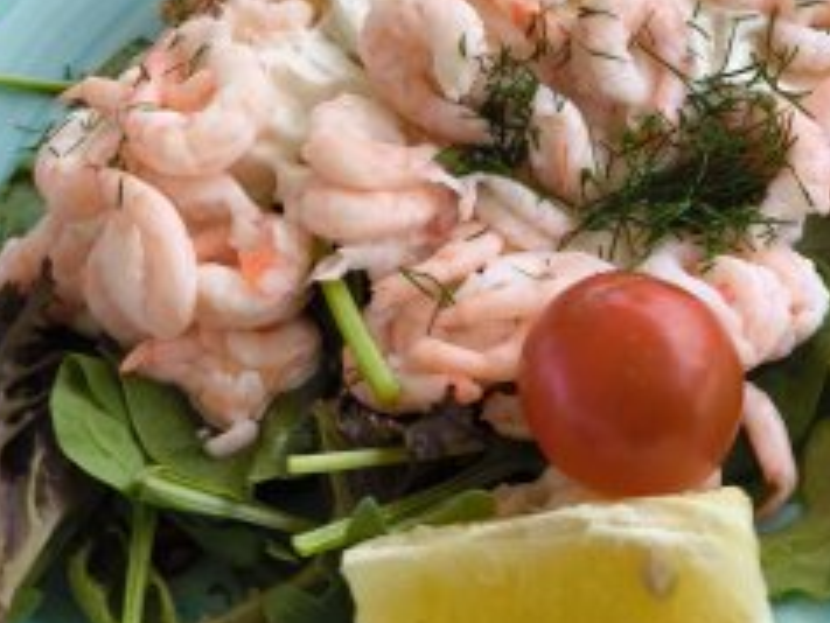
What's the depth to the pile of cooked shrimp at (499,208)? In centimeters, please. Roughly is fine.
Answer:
The distance between the lens and the pile of cooked shrimp at (499,208) is 53 centimeters.
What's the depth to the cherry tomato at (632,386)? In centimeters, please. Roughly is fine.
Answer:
The distance between the lens and the cherry tomato at (632,386) is 48 centimeters.
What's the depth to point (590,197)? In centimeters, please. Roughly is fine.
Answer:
The distance between the lens and point (590,197) is 53 centimeters.
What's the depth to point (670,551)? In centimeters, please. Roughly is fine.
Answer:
The distance between the lens and point (670,551) is 47 centimeters.
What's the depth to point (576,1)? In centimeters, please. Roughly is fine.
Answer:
The distance between the lens and point (576,1) is 55 centimeters.
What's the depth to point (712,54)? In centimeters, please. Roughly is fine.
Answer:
The distance between the lens and point (712,54) is 55 centimeters.
